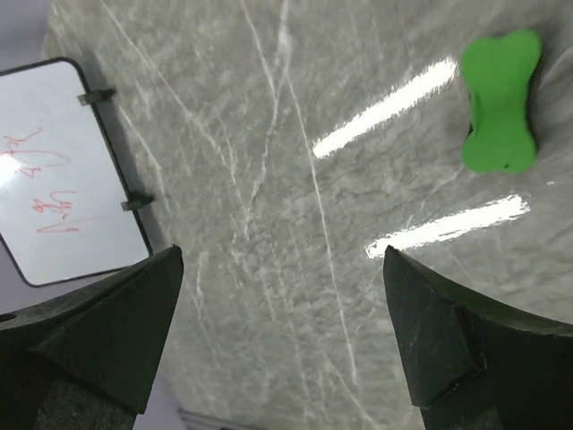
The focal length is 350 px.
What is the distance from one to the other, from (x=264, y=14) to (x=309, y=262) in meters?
0.225

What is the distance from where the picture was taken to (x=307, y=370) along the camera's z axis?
435 millimetres

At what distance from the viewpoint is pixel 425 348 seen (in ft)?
0.340

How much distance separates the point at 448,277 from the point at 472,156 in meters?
0.104

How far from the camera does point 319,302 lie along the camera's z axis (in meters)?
0.371

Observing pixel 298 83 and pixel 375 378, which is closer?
pixel 298 83

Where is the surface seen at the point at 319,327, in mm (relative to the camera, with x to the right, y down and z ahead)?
(28, 126, 387)

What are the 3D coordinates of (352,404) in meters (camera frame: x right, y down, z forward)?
(0.069, 0.223, 0.408)

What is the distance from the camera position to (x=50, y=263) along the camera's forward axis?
528 mm

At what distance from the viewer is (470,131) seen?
21.1cm

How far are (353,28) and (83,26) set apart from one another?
0.381 metres

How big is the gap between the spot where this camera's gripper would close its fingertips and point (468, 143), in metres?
0.134

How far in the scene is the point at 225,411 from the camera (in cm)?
66.4

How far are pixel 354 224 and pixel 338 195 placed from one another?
0.028m

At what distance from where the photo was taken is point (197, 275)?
51.2 cm

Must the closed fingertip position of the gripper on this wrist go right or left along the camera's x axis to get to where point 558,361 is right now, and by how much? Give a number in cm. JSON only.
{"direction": "right", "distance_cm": 4.5}

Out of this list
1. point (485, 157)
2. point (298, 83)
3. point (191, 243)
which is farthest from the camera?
point (191, 243)

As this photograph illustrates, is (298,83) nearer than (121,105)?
Yes

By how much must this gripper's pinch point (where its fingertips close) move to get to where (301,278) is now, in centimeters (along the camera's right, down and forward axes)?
(1.3, 5.0, 22.4)

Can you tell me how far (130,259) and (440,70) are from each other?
0.487m

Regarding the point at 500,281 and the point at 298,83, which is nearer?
the point at 500,281

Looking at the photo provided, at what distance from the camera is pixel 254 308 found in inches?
17.81

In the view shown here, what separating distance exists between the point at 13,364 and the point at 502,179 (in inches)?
9.60

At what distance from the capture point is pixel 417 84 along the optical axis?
0.746ft

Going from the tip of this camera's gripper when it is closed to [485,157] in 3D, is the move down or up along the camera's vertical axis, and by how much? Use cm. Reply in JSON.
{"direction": "up", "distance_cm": 5.1}

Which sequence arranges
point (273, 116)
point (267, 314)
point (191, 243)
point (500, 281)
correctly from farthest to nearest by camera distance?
1. point (191, 243)
2. point (267, 314)
3. point (273, 116)
4. point (500, 281)

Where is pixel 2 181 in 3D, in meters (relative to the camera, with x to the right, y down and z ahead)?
(-0.406, -0.044, 0.484)
